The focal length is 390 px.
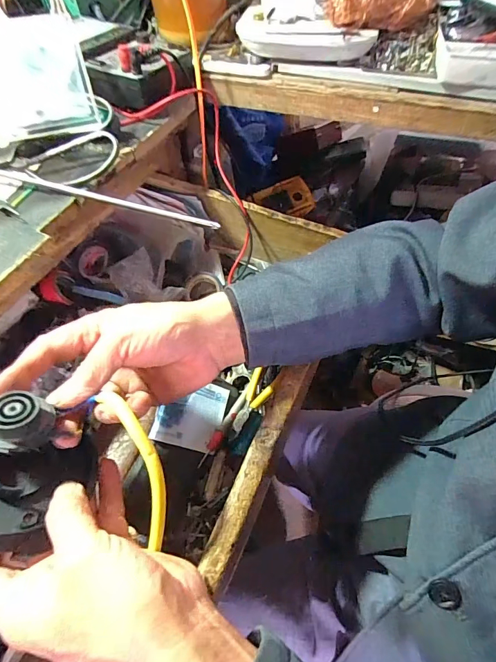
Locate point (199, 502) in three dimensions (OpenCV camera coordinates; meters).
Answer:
(-0.045, 0.168, 0.380)

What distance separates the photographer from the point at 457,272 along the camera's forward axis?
304 millimetres

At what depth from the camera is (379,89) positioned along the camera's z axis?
0.441 meters

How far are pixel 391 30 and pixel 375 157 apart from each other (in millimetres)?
364

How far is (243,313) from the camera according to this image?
1.010 feet

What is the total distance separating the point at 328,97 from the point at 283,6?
12.3cm

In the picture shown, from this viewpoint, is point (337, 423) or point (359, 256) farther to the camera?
point (337, 423)

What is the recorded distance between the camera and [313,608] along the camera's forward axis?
1.316 feet

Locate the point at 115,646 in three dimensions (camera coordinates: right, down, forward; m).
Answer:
(-0.064, 0.154, 0.192)

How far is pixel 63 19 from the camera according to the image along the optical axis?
0.420m

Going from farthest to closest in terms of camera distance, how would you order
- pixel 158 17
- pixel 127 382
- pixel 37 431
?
pixel 158 17 > pixel 127 382 > pixel 37 431

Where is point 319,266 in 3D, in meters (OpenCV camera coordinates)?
(0.064, -0.056, 0.335)

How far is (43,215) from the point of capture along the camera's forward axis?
0.365m

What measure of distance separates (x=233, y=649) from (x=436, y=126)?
506 millimetres

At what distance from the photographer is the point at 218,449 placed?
397 mm

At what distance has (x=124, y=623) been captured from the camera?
0.196m

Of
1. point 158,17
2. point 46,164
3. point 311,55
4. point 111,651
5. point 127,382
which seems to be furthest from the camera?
point 158,17

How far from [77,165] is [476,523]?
1.575ft

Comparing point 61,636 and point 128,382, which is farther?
point 128,382

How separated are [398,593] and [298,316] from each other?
27.8 centimetres

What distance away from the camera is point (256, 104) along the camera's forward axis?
0.497m

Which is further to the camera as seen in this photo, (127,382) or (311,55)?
(311,55)

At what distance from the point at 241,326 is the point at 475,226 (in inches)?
8.35
